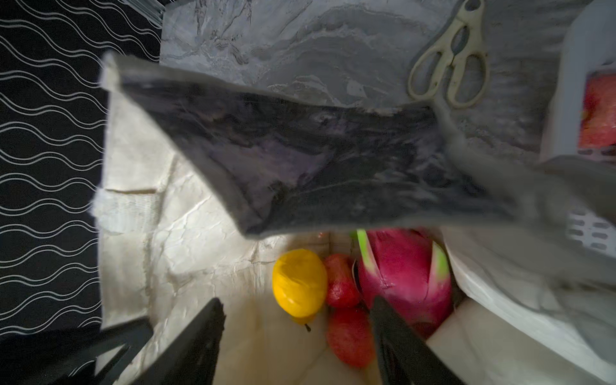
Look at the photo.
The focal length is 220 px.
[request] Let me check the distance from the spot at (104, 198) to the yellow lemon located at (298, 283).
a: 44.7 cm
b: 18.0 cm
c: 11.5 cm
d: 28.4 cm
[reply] b: 18.0 cm
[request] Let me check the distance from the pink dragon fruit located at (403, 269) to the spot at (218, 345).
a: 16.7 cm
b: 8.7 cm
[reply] a: 16.7 cm
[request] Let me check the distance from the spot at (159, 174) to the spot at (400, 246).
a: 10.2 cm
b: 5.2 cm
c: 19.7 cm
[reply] c: 19.7 cm
